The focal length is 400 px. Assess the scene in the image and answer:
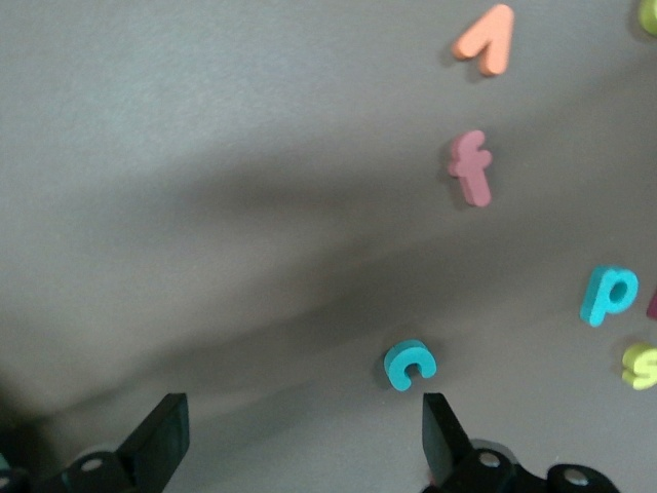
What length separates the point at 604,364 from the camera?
226 millimetres

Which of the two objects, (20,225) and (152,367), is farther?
(152,367)

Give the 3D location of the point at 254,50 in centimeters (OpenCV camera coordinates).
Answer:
(-3.0, -7.6, 15.1)

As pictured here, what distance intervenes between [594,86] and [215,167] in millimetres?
173

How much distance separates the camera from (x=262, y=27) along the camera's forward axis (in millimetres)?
149

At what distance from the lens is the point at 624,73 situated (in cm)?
18.0

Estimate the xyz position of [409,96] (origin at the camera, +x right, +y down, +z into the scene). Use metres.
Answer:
(0.032, -0.065, 0.166)

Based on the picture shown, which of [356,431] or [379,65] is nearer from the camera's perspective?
[379,65]

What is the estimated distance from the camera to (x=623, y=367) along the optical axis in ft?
0.75

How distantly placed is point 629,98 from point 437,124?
96mm

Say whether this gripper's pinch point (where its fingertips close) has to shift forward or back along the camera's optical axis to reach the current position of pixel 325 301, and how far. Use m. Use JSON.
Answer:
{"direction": "forward", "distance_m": 0.020}

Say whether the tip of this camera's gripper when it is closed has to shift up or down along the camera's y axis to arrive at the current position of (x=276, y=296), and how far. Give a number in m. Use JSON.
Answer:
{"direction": "up", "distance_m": 0.042}

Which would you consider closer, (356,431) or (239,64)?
(239,64)

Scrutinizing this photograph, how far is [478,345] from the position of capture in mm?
206

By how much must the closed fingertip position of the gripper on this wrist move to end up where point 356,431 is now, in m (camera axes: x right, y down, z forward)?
(0.023, 0.032, 0.042)

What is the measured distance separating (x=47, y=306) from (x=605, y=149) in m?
0.26

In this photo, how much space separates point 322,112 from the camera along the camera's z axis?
16.2 centimetres

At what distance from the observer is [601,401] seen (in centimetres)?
23.3

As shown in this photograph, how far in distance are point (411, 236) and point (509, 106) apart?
0.236 ft

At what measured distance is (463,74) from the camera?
0.17 metres

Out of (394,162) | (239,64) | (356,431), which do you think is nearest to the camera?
(239,64)

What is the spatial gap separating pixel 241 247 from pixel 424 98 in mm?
100

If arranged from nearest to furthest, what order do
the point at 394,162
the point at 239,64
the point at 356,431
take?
the point at 239,64 → the point at 394,162 → the point at 356,431

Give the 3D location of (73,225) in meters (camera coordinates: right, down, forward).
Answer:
(-0.102, -0.010, 0.156)

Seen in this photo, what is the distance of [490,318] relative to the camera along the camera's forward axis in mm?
203

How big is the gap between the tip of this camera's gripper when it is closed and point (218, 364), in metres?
0.05

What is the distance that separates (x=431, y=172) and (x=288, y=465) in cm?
16.3
